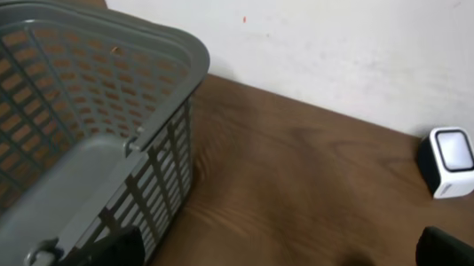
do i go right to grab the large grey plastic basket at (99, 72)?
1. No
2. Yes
1. No
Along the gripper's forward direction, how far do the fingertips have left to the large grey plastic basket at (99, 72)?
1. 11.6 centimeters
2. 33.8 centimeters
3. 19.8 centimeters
2. 33.8 centimeters
